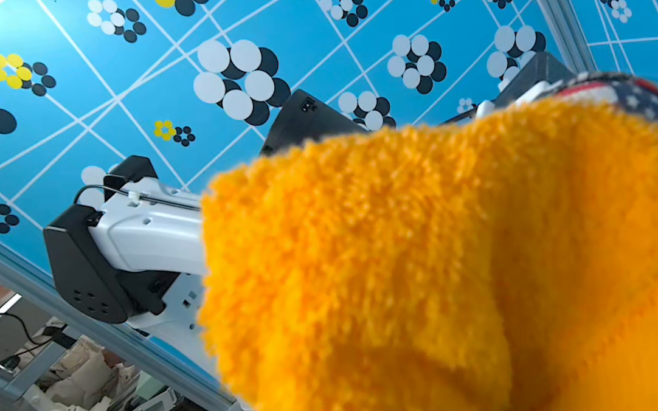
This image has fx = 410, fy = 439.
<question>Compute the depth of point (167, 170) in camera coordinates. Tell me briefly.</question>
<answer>Roughly 78.6 cm from the viewpoint.</answer>
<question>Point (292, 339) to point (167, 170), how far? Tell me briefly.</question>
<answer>My estimate is 77.9 cm.</answer>
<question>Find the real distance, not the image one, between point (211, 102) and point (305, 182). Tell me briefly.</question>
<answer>Just about 73.9 cm.</answer>
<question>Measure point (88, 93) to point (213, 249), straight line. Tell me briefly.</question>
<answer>Around 77.7 cm.</answer>
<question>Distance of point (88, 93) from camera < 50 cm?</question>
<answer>no</answer>
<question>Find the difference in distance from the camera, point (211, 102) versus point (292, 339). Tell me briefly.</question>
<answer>Around 70.4 cm deeper.</answer>
